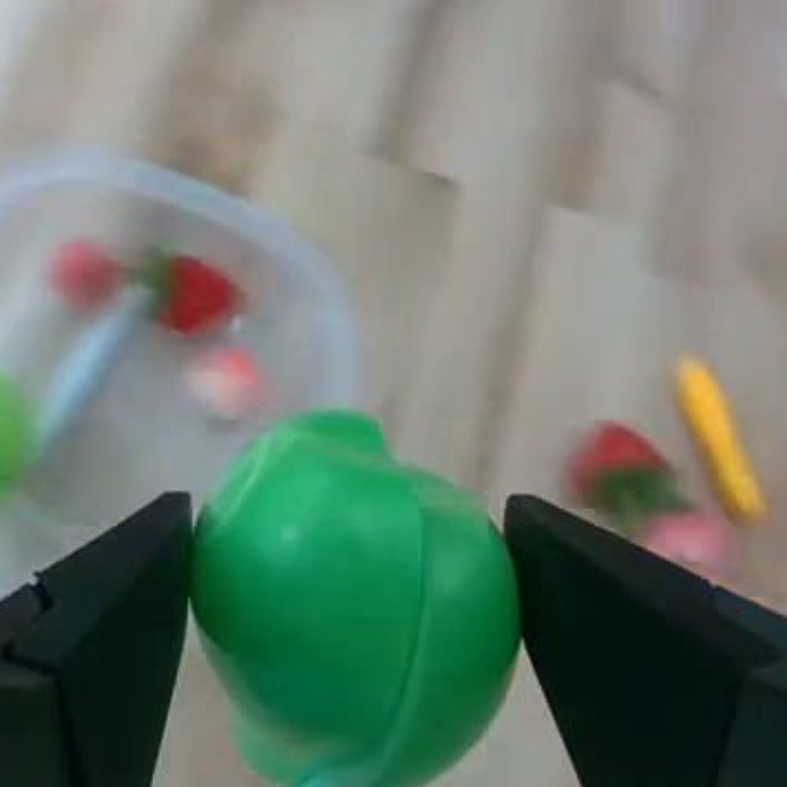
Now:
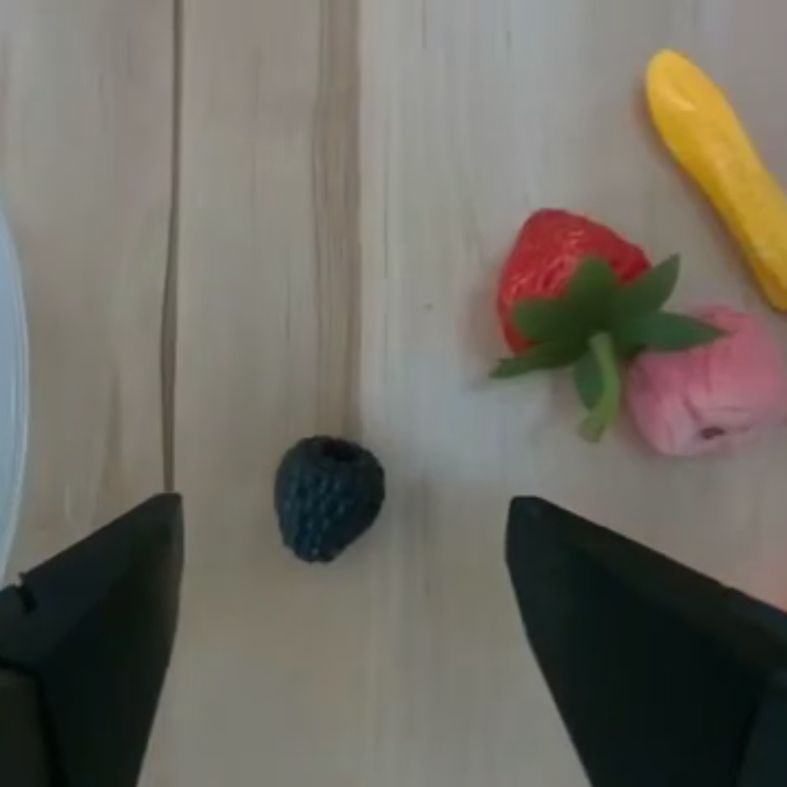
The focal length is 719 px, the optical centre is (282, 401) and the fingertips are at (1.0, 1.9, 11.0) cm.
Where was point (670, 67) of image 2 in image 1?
[690, 367]
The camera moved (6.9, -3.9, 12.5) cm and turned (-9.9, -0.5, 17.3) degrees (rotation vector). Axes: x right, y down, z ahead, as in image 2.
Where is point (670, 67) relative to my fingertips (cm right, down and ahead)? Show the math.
In image 1: (690, 367)
Lens distortion: small
Corrected for the turn = (690, 367) rotated by (9.9, 0.5, -17.3) degrees = (665, 114)
Disparity in y = 114 - 67 = 47 px
Pixels from centre = 114 - 401 = -287 px
Depth = (focal length × move down - pixels from centre × move ahead) / disparity = (719 × (-3.9) - (-287) × 12.5) / 47 = (-2804.1 - (-3587.5)) / 47 = 783.4 / 47 = 16.7 cm
Right of the camera ≈ 9.1 cm
Down from the camera ≈ -7.9 cm
Offset = (right, down, depth) - fingertips = (9.1, -7.9, 16.7) - (1.0, 1.9, 11.0) = (8.1, -9.8, 5.7) cm
Would closing now pinch that exact spot? no
